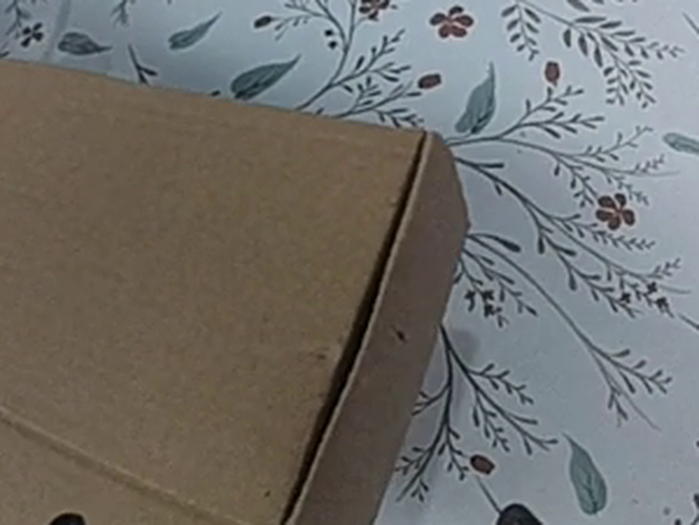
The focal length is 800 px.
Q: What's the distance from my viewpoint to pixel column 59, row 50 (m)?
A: 0.362 meters
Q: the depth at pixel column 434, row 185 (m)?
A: 0.175 meters
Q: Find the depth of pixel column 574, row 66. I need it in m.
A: 0.298 meters
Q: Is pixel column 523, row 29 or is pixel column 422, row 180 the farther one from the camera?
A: pixel column 523, row 29
